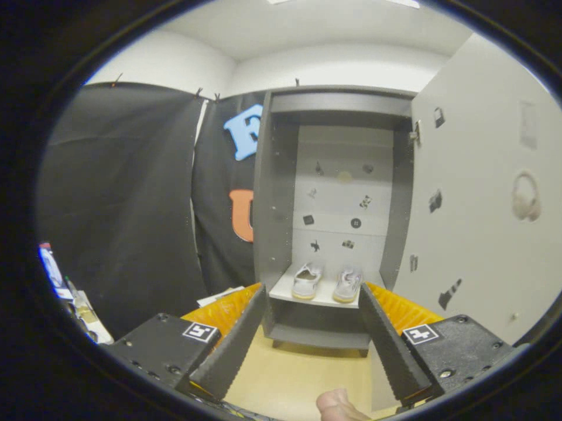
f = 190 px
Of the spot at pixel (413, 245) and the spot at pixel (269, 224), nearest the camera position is the spot at pixel (413, 245).
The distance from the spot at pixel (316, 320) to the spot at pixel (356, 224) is 44.2 centimetres.
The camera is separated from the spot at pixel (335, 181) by 65.2 centimetres.
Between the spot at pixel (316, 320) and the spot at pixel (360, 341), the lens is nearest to the spot at pixel (360, 341).
